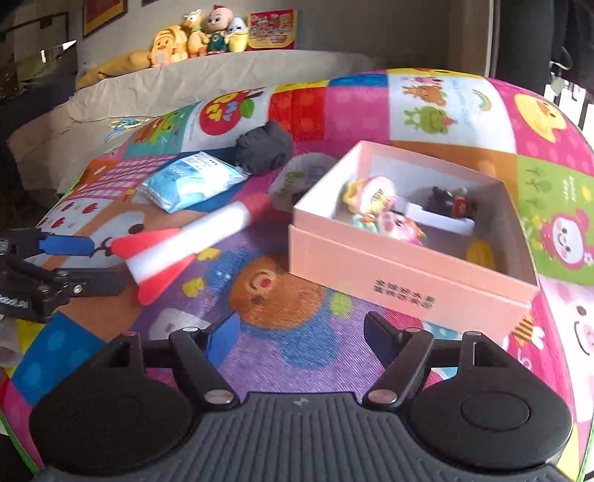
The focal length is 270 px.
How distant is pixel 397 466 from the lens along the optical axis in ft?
0.12

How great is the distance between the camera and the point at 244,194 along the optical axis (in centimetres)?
35.6

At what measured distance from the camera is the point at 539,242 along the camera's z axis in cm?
28.0

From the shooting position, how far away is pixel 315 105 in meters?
0.39

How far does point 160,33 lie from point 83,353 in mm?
1698

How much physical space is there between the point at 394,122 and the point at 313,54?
0.76 m

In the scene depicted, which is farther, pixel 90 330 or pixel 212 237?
pixel 212 237

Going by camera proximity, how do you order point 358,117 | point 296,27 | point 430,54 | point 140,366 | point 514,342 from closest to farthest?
point 140,366
point 514,342
point 358,117
point 430,54
point 296,27

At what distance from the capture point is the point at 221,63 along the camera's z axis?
38.70 inches

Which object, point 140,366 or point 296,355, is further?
point 296,355

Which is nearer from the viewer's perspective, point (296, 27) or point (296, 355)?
point (296, 355)

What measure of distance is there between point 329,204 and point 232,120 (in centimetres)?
30.0

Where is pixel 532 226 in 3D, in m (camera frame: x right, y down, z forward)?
(0.328, -0.032, 0.290)

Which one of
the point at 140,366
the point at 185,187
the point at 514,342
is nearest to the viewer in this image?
the point at 140,366

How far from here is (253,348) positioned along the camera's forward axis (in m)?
0.19

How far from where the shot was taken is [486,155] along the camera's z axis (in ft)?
1.03

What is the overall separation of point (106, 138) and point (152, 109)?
35.2cm

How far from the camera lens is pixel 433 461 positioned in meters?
0.04

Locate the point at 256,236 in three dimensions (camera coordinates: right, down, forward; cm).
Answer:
(-4.6, -1.3, 28.7)

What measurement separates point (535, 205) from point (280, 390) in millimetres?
405

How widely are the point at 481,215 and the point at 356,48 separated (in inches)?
40.43

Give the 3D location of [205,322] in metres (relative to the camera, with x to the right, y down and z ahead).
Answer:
(-0.075, 0.057, 0.203)

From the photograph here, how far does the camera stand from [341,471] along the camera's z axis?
36 mm
